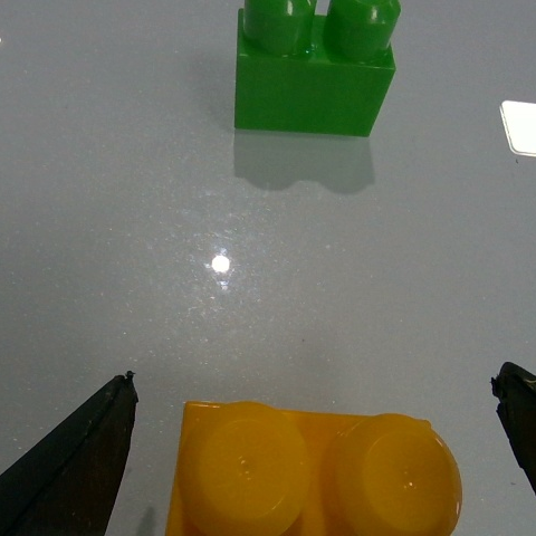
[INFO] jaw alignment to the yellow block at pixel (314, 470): right 0.2 centimetres; down 1.4 centimetres
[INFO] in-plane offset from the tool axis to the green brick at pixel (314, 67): right 1.1 centimetres; up 5.3 centimetres
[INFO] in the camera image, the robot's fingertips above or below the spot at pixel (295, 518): above
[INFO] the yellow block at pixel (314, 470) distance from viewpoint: 9.4 centimetres
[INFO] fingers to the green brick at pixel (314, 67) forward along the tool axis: 11.4 centimetres
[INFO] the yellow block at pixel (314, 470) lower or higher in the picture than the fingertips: lower
